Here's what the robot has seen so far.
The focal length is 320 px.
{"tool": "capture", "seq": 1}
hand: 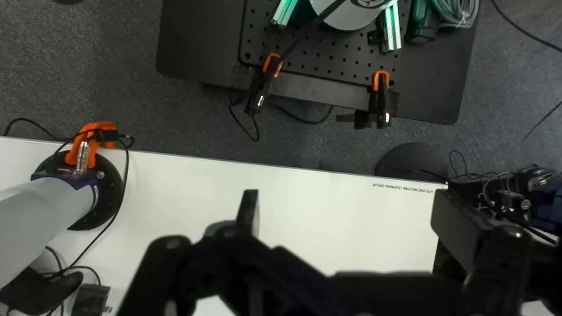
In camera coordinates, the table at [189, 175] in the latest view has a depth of 673mm.
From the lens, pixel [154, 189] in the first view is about 666mm away.
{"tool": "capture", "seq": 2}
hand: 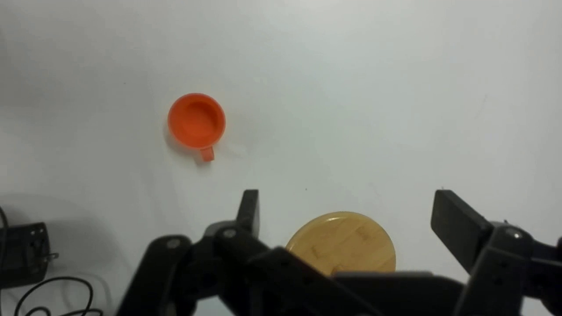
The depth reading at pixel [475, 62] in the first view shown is 1621mm.
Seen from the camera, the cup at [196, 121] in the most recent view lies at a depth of 365mm.
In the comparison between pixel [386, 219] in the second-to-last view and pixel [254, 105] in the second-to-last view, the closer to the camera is pixel [254, 105] in the second-to-last view.
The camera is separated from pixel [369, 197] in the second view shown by 435mm.
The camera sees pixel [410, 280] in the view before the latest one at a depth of 94mm.
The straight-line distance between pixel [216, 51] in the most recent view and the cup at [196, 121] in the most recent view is 81mm.
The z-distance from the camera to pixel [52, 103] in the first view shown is 1335mm.
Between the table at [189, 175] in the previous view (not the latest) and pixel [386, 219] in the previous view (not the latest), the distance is 464mm.
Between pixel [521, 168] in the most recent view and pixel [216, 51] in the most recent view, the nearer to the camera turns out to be pixel [216, 51] in the most recent view.
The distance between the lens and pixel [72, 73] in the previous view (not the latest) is 1331mm.
